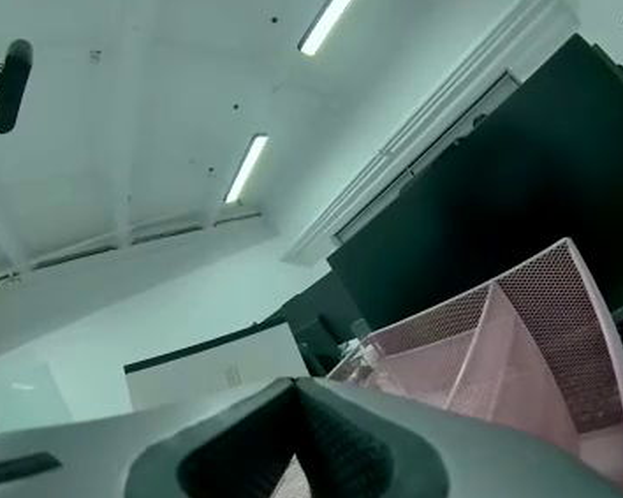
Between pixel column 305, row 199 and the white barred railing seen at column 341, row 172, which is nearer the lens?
No white barred railing in view.
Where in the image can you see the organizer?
column 537, row 338
